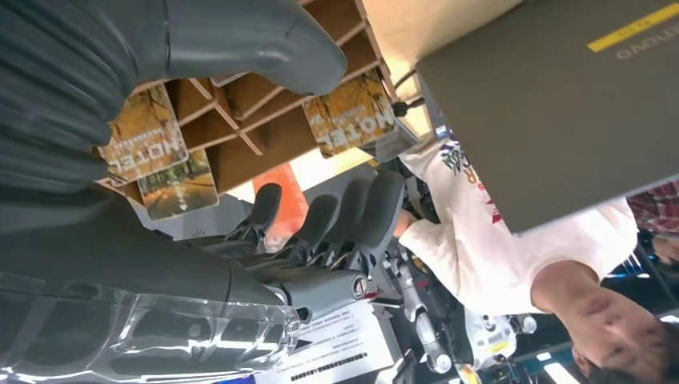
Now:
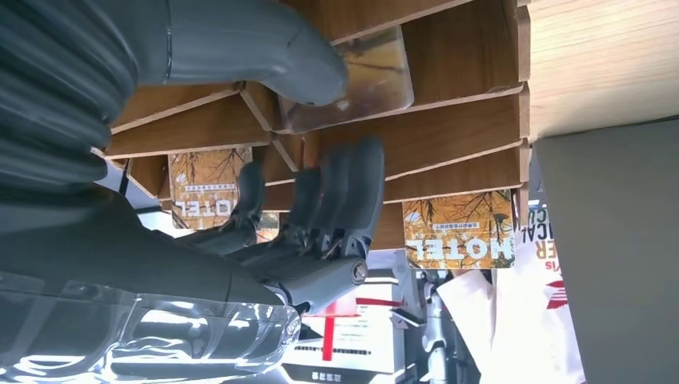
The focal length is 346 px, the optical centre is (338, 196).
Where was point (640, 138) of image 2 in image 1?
[485, 40]
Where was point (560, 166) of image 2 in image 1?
[437, 79]
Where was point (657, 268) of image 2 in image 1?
[518, 123]
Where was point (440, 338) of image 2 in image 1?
[420, 304]
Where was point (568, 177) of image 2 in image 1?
[445, 85]
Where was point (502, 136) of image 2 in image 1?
[350, 22]
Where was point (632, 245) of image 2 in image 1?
[499, 114]
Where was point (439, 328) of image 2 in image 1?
[415, 296]
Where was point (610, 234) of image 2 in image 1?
[483, 113]
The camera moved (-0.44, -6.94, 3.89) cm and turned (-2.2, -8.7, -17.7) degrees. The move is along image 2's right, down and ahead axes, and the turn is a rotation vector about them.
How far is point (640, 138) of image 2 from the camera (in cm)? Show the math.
Match in image 1: (485, 40)
Lens distortion: small
Corrected for the turn = (485, 40) rotated by (2.2, 8.7, 17.7) degrees = (603, 75)
Shift in y = 75 − 138 = -63 px
Pixels from centre = 75 − 196 = -121 px
Depth = (focal length × move down − pixels from centre × move ahead) / shift = (346 × (-6.94) − (-121) × 3.89) / (-63) = (-2401.24 − (-470.69)) / (-63) = -1930.55 / (-63) = 30.6 cm
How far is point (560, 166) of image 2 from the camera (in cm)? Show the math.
Match in image 1: (437, 79)
Lens distortion: small
Corrected for the turn = (437, 79) rotated by (2.2, 8.7, 17.7) degrees = (534, 103)
Shift in y = 103 − 166 = -63 px
Pixels from centre = 103 − 196 = -93 px
Depth = (focal length × move down − pixels from centre × move ahead) / shift = (346 × (-6.94) − (-93) × 3.89) / (-63) = (-2401.24 − (-361.77)) / (-63) = -2039.47 / (-63) = 32.4 cm
